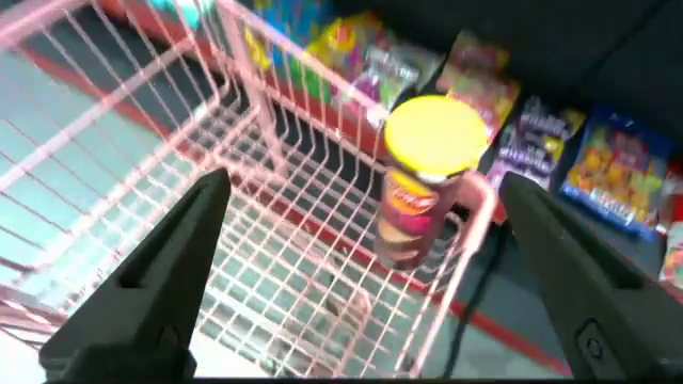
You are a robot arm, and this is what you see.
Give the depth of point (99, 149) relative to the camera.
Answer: 109.8 cm
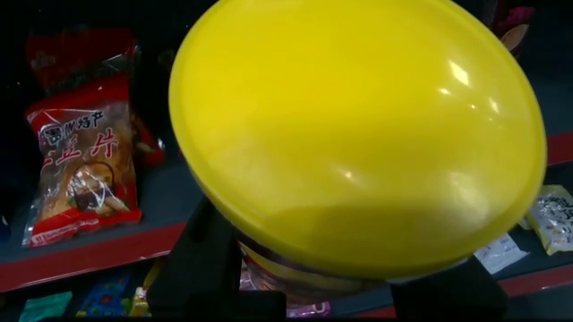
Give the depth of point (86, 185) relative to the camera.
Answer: 42.7 cm
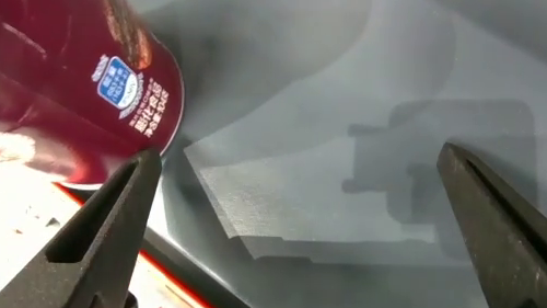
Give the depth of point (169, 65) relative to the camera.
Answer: 13.4 cm
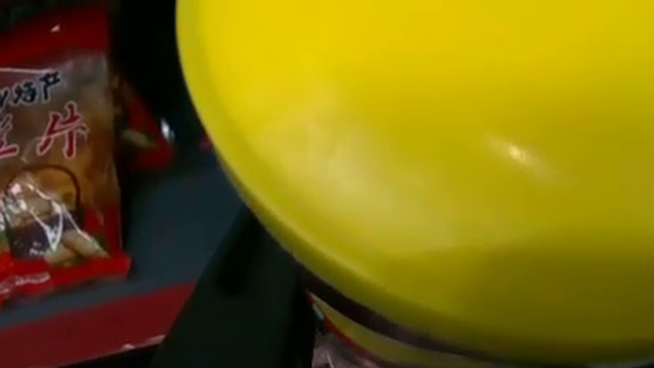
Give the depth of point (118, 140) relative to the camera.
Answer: 57.1 cm
